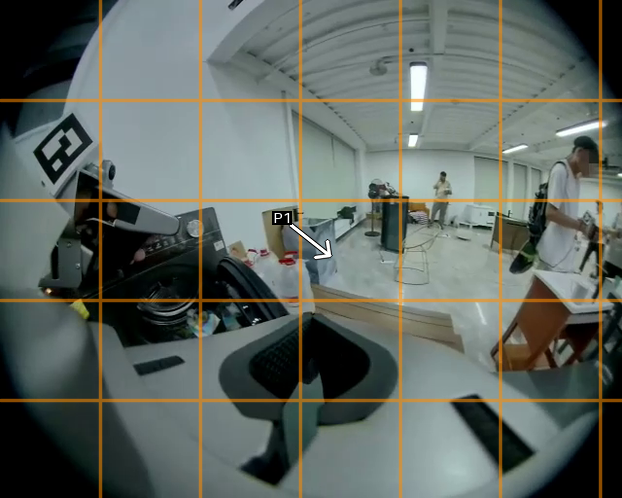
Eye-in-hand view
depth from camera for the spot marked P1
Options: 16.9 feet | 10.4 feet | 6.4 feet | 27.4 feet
6.4 feet
